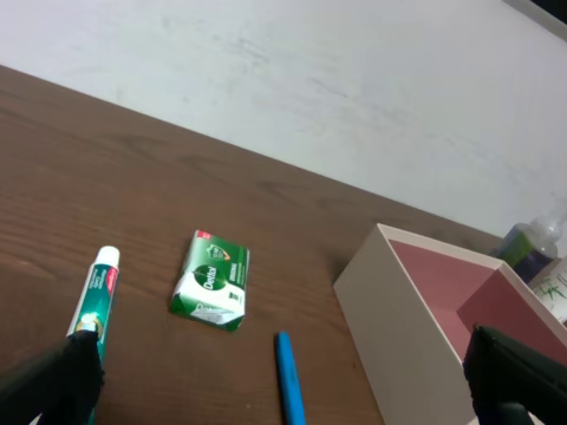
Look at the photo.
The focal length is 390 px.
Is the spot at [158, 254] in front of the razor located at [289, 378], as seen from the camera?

Nope.

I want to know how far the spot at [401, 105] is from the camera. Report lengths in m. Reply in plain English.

The spot at [401, 105] has a depth from the camera of 0.630 m.

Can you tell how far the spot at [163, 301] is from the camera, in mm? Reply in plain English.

From where the picture was taken, the spot at [163, 301] is about 310 mm away.

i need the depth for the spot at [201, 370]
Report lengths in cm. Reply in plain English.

Seen from the camera, the spot at [201, 370] lies at a depth of 27.6 cm.

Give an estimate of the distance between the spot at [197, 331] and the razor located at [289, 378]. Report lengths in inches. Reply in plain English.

As the crow flies, the spot at [197, 331] to the razor located at [289, 378] is 3.2 in.

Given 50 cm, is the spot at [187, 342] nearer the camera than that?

Yep.

